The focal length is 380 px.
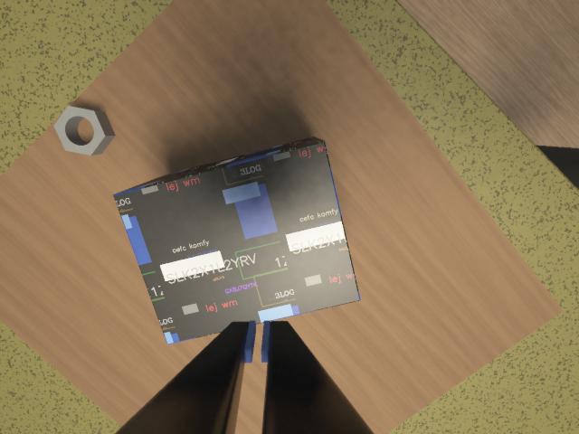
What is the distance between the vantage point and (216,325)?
22.3cm

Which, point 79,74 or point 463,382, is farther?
point 463,382

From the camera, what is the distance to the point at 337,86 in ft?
0.927

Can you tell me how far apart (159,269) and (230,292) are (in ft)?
0.137

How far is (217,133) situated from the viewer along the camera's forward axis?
0.290 m

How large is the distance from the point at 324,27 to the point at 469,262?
217 millimetres

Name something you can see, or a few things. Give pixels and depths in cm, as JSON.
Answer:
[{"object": "nut", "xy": [73, 136], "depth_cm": 28.3}, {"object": "box", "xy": [241, 240], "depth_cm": 21.1}]

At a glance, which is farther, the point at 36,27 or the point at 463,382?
the point at 463,382

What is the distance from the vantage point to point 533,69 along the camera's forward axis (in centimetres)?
98.7

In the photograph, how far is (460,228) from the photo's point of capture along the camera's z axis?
1.008 feet

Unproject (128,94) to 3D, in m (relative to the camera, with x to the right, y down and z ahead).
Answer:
(-0.120, -0.092, 0.284)

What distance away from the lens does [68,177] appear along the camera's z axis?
0.298 m

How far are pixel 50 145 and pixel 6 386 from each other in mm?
225

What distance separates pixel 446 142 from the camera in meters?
0.292

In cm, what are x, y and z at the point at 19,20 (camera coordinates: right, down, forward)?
(-19.4, -14.1, 27.3)

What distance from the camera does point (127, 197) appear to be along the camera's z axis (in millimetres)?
205

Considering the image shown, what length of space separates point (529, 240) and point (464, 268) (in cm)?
5.6

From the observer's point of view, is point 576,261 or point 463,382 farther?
point 463,382
